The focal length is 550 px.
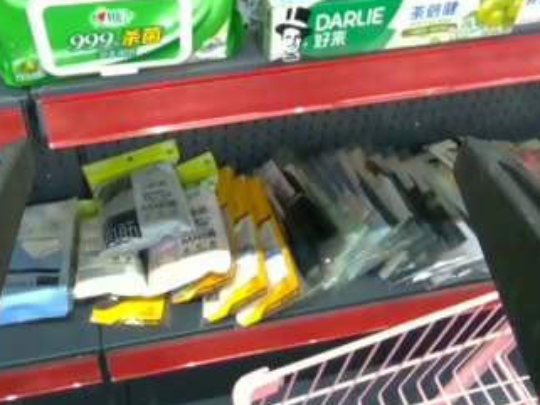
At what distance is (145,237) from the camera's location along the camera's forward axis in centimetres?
71.2

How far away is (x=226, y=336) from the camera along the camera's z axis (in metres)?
0.720

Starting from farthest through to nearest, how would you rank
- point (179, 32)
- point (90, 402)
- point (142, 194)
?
point (90, 402), point (142, 194), point (179, 32)

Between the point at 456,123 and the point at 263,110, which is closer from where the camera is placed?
the point at 263,110

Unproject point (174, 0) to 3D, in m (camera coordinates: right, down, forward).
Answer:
(-0.067, -0.140, 0.374)

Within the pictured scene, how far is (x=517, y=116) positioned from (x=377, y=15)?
0.681 meters

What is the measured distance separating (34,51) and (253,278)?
42.7 centimetres

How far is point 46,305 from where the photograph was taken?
2.283 feet

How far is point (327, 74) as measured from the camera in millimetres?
451

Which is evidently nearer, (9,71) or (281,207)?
(9,71)

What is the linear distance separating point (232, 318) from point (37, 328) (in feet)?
0.841

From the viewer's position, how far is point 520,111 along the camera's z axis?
1.017 metres

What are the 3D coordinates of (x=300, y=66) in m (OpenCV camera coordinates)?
(0.022, -0.108, 0.443)

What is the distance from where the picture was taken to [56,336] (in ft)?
2.284

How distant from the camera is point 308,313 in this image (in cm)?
73.7

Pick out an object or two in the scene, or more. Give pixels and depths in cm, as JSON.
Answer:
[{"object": "green wipes", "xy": [103, 0], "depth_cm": 35.7}]

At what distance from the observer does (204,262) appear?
71.8 cm

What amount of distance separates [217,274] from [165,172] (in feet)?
0.563
